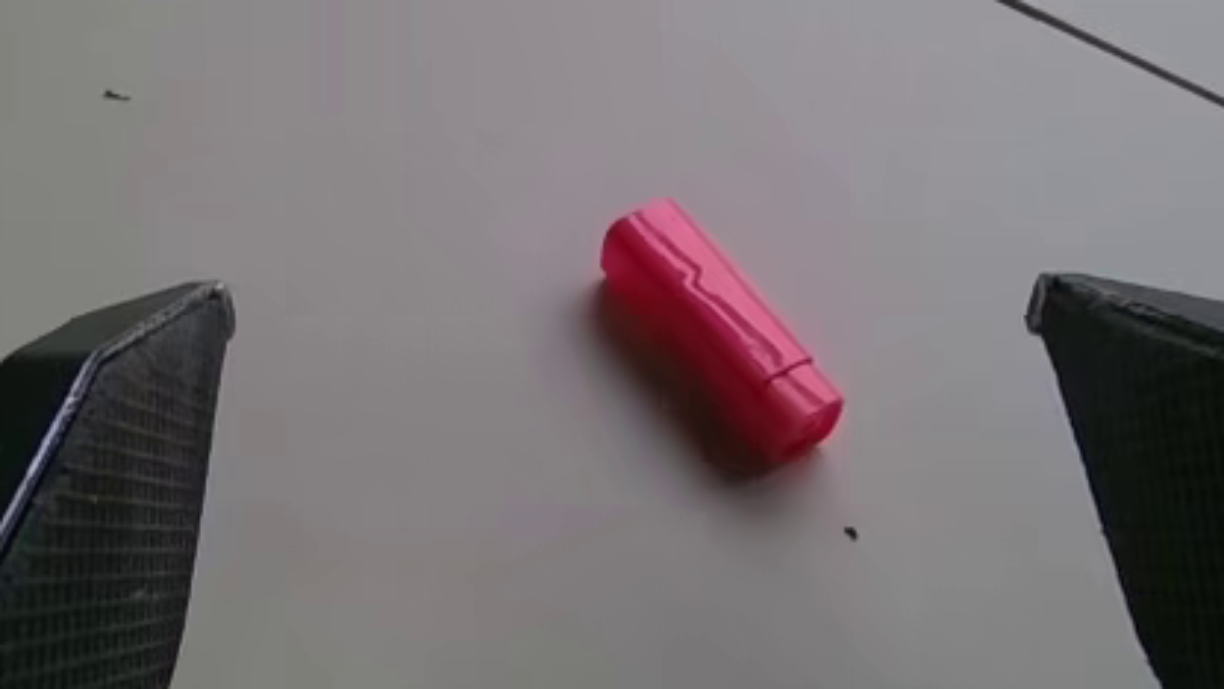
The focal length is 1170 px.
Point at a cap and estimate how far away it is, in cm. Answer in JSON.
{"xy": [719, 334], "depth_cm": 13.2}
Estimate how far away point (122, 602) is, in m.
0.075
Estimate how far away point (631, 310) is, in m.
0.147
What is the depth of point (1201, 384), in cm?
7.6
